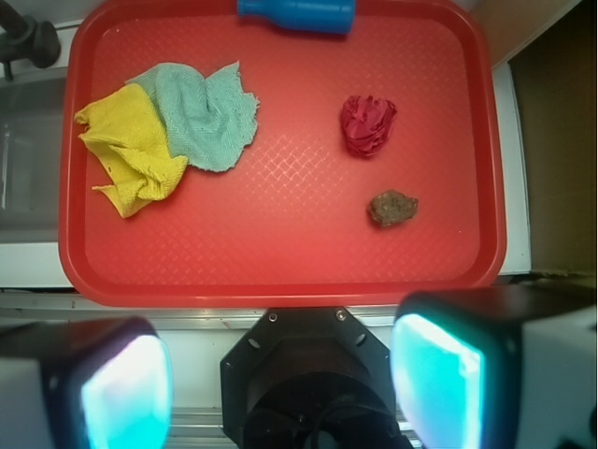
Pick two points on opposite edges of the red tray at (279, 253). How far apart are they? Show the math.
Physical size ≈ 40.9 cm
Opposite edges: (62, 153), (499, 153)
Apparent size = 499 − 62 = 437 px
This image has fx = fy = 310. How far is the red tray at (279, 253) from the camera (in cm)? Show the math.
Distance from the camera = focal length × physical size ÷ apparent size = 310 × 40.9 ÷ 437 = 29.0 cm
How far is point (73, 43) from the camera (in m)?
0.279
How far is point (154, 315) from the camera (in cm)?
28.4
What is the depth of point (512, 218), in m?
0.302
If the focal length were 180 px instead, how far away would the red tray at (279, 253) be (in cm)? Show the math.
Distance from the camera = focal length × physical size ÷ apparent size = 180 × 40.9 ÷ 437 = 16.8 cm
